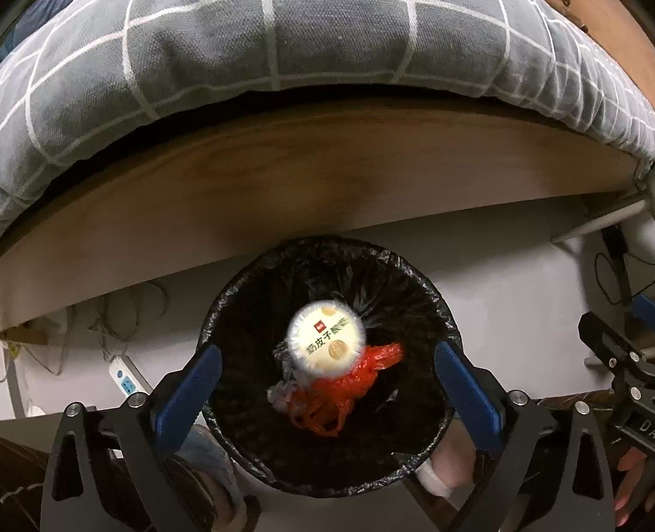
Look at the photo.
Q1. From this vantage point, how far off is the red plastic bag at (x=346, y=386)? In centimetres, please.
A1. 33.2 cm.

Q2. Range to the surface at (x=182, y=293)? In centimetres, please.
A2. 49.6 cm.

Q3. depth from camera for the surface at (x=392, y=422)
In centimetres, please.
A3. 28.2 cm.

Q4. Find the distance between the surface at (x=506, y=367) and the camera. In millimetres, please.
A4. 485 mm.

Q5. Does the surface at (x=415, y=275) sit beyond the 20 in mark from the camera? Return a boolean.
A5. False

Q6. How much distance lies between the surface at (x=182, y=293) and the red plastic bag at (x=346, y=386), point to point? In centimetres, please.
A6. 38.3 cm.

